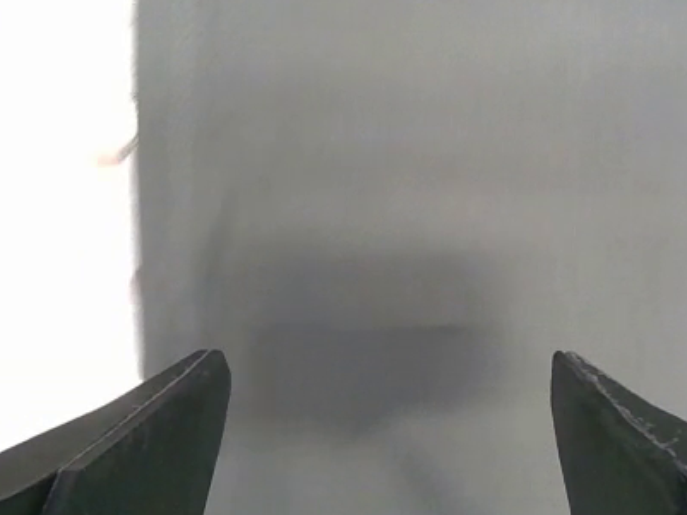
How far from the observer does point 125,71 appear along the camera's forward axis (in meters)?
0.165

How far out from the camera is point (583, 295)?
6.90 inches

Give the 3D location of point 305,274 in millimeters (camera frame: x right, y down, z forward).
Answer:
(-9, 4, 174)

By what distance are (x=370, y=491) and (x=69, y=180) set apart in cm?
11.2

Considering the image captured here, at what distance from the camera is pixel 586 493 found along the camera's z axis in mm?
116

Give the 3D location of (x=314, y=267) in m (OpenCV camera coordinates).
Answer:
(-0.007, 0.003, 0.174)

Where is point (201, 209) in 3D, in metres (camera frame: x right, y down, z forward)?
(-0.035, -0.012, 0.171)

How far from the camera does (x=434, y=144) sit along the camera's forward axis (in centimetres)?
16.8

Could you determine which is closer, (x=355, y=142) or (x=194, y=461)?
(x=194, y=461)

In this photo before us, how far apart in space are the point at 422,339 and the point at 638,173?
7.3cm

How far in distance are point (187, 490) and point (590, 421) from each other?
0.075 meters

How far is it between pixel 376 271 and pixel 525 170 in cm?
4.7

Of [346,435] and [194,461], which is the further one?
[346,435]

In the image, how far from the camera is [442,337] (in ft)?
0.581

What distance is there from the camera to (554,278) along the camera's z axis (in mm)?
175

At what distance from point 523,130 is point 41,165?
119mm

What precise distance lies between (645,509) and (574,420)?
3.9cm

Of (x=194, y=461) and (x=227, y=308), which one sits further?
(x=227, y=308)

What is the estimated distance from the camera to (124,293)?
0.174 m

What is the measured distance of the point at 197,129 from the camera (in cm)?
16.8

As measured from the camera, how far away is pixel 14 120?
167 millimetres
